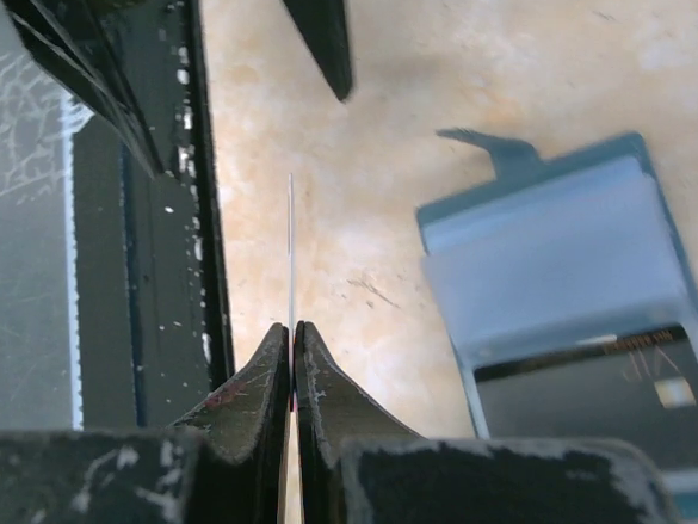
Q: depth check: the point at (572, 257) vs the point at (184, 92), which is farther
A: The point at (184, 92)
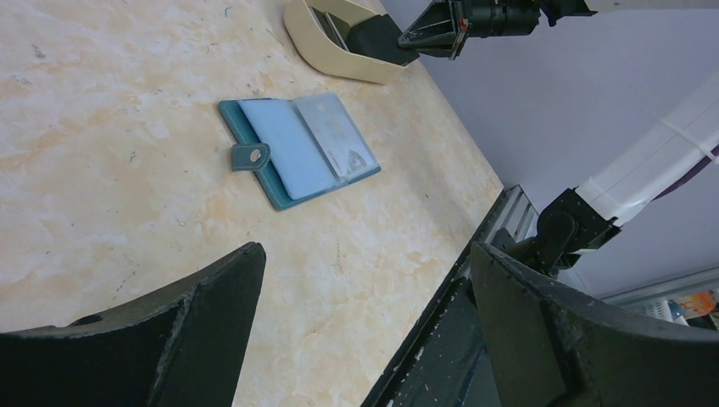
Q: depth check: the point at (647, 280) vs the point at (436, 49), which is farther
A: The point at (647, 280)
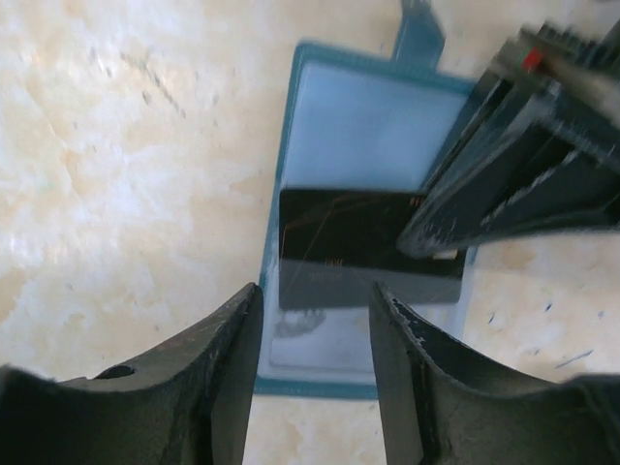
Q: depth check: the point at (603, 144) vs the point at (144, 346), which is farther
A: The point at (144, 346)
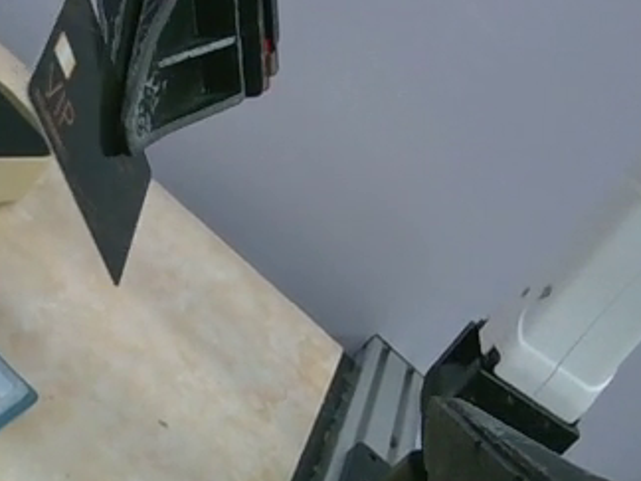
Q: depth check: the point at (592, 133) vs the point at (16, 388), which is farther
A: The point at (592, 133)
